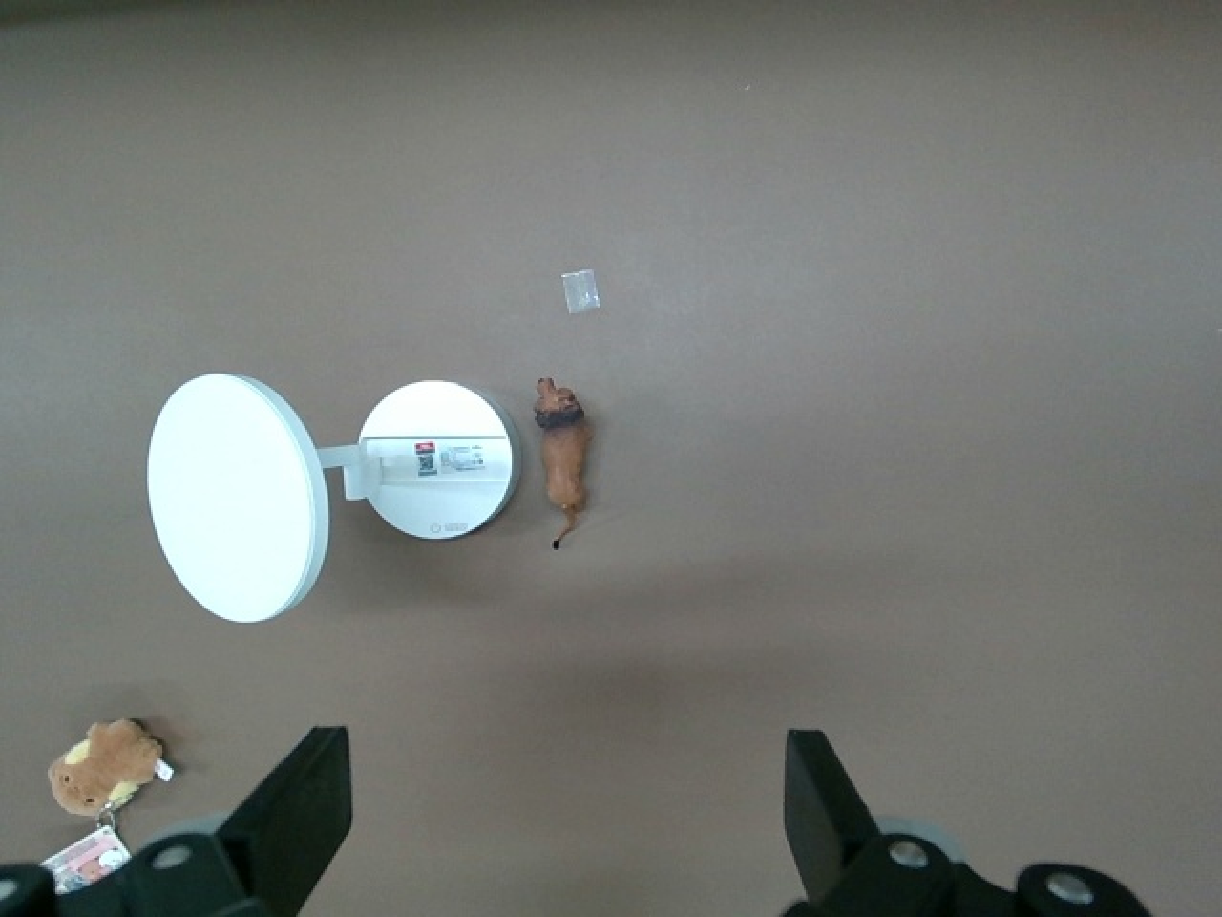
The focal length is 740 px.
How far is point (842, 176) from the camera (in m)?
0.545
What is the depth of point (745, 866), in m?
0.586
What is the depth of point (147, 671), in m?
0.605
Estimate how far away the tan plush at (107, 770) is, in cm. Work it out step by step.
True size ≈ 5.9 cm
Endpoints: (81, 741), (131, 796)
Size in pixels = sqrt((131 - 81)^2 + (796 - 741)^2) = 74 px
Distance = focal length * true size / size in pixels = 740 * 5.9 / 74 = 59.0 cm
